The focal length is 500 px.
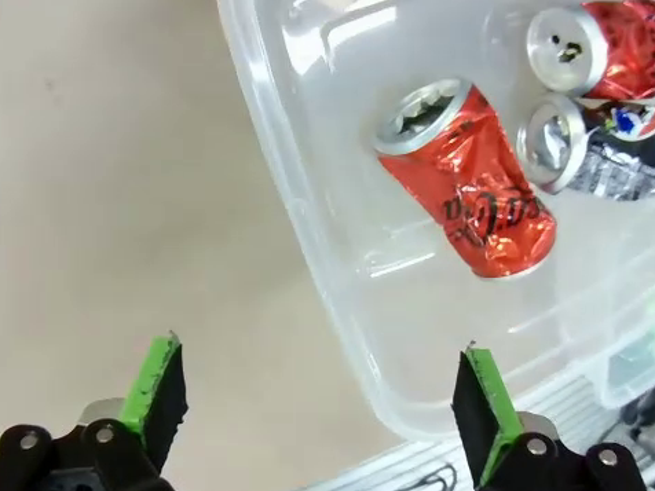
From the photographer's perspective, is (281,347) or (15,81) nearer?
(15,81)

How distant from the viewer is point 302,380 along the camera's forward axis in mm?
418

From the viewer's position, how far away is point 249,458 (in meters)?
0.438

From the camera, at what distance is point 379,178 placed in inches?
14.44

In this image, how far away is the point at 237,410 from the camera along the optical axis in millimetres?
413

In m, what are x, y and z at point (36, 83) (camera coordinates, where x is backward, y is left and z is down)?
(-0.281, 0.193, -0.108)

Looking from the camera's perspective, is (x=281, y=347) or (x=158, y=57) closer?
(x=158, y=57)

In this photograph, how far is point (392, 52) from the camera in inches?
13.15

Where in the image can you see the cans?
(465, 179)

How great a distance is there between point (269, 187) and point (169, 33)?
0.419ft

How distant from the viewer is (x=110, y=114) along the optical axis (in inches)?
11.94

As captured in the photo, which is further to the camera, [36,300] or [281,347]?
[281,347]

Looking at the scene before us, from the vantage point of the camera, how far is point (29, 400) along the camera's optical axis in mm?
362

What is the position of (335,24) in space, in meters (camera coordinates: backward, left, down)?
(-0.318, -0.007, -0.151)

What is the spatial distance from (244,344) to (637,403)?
834 millimetres

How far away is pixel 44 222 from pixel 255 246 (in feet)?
0.513

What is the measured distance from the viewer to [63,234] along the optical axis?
0.323 meters

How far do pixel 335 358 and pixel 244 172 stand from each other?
17.7cm
